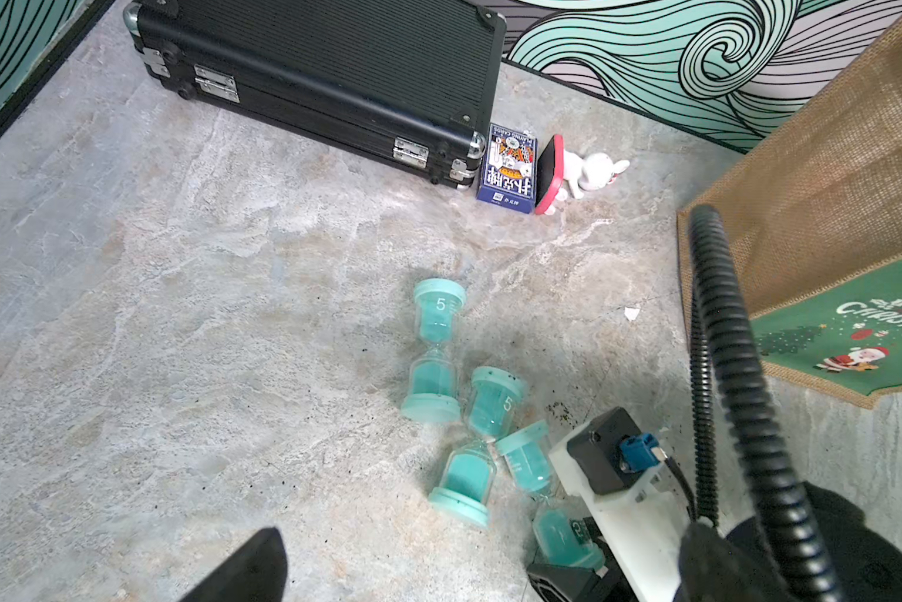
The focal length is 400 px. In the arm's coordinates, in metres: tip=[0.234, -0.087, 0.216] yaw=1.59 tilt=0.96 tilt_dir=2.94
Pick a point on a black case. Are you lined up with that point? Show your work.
Black case: pixel (319, 43)
Going straight down, the gripper lands at: (391, 526)
Gap right in the image ≈ -0.103 m
Gap up in the image ≈ 0.357 m
Image right, in the arm's axes = (cos(yaw), sin(yaw)) = (cos(1.59), sin(1.59)) = (-0.019, 1.000)
Image up, in the arm's axes = (-sin(yaw), cos(yaw)) = (-1.000, -0.019)
Move = gap right · image right + gap up · image up = -0.103 · (-0.019, 1.000) + 0.357 · (-1.000, -0.019) = (-0.355, -0.110) m
Target = tip + move = (0.234, -0.087) + (-0.355, -0.110) = (-0.121, -0.197) m
Length of the move = √((-0.355)² + (-0.110)²) = 0.372 m
Lined up (within 0.02 m)? 0.372 ≥ 0.02, so no
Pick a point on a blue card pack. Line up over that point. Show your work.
Blue card pack: pixel (507, 187)
Going straight down, the gripper lands at: (391, 526)
Gap right in the image ≈ 0.087 m
Gap up in the image ≈ 0.289 m
Image right, in the arm's axes = (cos(yaw), sin(yaw)) = (cos(1.59), sin(1.59)) = (-0.019, 1.000)
Image up, in the arm's axes = (-sin(yaw), cos(yaw)) = (-1.000, -0.019)
Move = gap right · image right + gap up · image up = 0.087 · (-0.019, 1.000) + 0.289 · (-1.000, -0.019) = (-0.291, 0.082) m
Target = tip + move = (0.234, -0.087) + (-0.291, 0.082) = (-0.057, -0.005) m
Length of the move = √((-0.291)² + 0.082²) = 0.302 m
Lined up before moving (within 0.02 m)? 0.302 ≥ 0.02, so no
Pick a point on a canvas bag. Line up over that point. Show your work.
Canvas bag: pixel (878, 210)
Going straight down, the gripper lands at: (391, 526)
Gap right in the image ≈ 0.308 m
Gap up in the image ≈ 0.189 m
Image right, in the arm's axes = (cos(yaw), sin(yaw)) = (cos(1.59), sin(1.59)) = (-0.019, 1.000)
Image up, in the arm's axes = (-sin(yaw), cos(yaw)) = (-1.000, -0.019)
Move = gap right · image right + gap up · image up = 0.308 · (-0.019, 1.000) + 0.189 · (-1.000, -0.019) = (-0.195, 0.304) m
Target = tip + move = (0.234, -0.087) + (-0.195, 0.304) = (0.039, 0.217) m
Length of the move = √((-0.195)² + 0.304²) = 0.361 m
Lined up before moving (within 0.02 m)? 0.361 ≥ 0.02, so no
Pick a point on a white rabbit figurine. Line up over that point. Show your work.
White rabbit figurine: pixel (589, 173)
Going straight down, the gripper lands at: (391, 526)
Gap right in the image ≈ 0.178 m
Gap up in the image ≈ 0.323 m
Image right, in the arm's axes = (cos(yaw), sin(yaw)) = (cos(1.59), sin(1.59)) = (-0.019, 1.000)
Image up, in the arm's axes = (-sin(yaw), cos(yaw)) = (-1.000, -0.019)
Move = gap right · image right + gap up · image up = 0.178 · (-0.019, 1.000) + 0.323 · (-1.000, -0.019) = (-0.326, 0.172) m
Target = tip + move = (0.234, -0.087) + (-0.326, 0.172) = (-0.092, 0.085) m
Length of the move = √((-0.326)² + 0.172²) = 0.369 m
Lined up before moving (within 0.02 m)? 0.369 ≥ 0.02, so no
